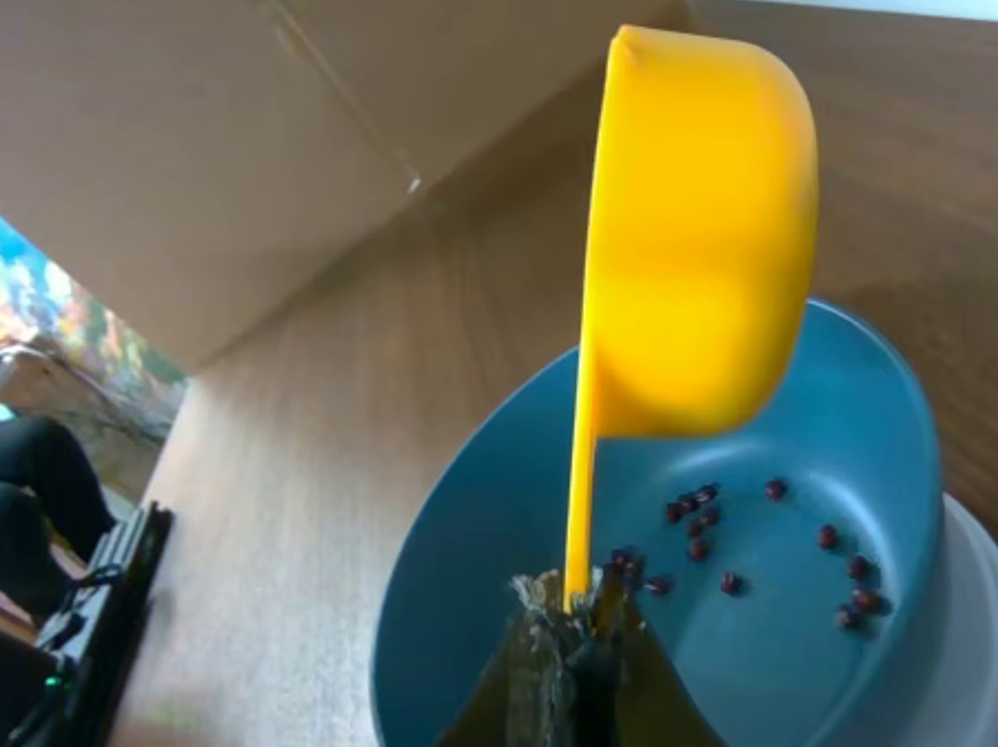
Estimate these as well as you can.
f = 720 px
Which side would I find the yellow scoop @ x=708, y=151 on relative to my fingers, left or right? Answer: Right
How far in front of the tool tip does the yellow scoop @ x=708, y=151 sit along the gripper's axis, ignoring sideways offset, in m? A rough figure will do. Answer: 0.03 m
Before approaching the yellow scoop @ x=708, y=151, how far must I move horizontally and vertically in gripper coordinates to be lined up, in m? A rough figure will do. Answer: Right 0.02 m / up 0.05 m
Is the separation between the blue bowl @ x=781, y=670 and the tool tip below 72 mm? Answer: No
